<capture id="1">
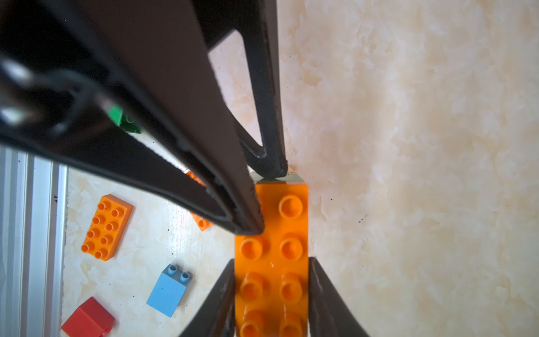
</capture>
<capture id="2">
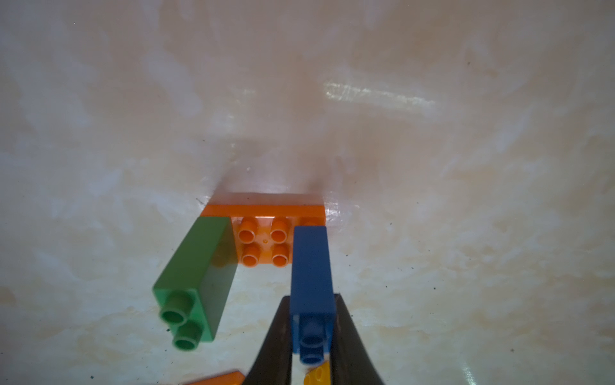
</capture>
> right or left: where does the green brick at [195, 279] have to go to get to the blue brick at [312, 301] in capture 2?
right
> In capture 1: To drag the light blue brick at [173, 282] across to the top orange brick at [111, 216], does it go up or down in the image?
up
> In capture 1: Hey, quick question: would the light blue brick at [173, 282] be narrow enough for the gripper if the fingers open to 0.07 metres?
yes
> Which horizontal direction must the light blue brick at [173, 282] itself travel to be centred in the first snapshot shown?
right
